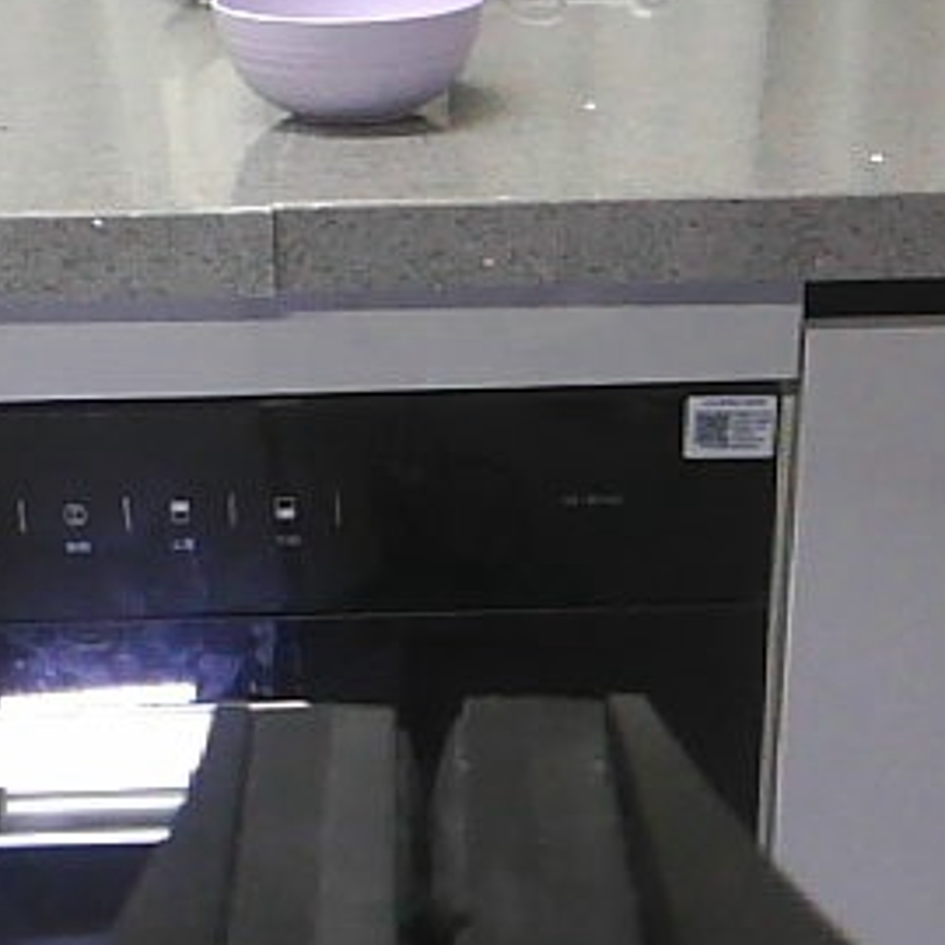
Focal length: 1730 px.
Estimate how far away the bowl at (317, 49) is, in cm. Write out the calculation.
True size ≈ 11.6 cm
Endpoints: (225, 49), (470, 49)
Size in the image = 470 - 225 = 245 px
Depth = focal length · true size / size in the image = 1730 · 11.6 / 245 = 81.9 cm
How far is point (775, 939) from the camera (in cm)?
8.5
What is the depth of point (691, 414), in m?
0.764
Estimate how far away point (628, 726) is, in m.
0.109
